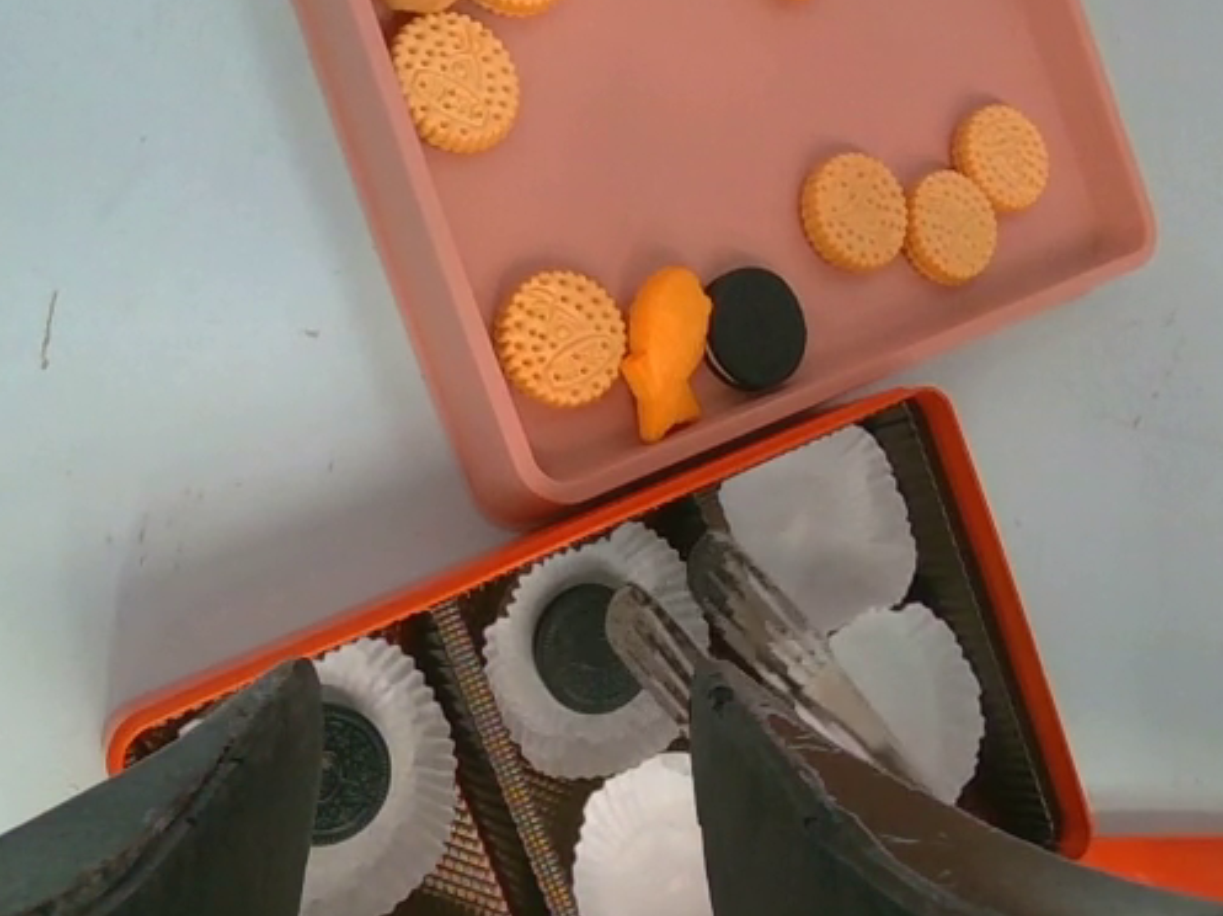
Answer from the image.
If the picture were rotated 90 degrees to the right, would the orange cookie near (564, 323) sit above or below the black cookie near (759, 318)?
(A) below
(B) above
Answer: (B)
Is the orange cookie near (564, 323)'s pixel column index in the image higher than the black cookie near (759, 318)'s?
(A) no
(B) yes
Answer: (A)
